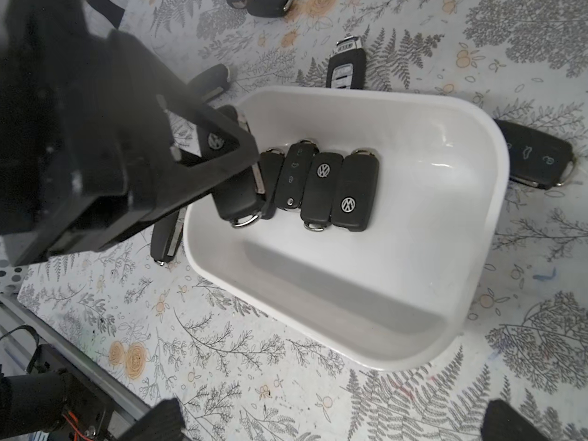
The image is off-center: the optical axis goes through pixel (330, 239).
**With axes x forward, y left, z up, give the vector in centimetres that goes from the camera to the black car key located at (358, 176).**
[26.8, -2.4, 5.0]

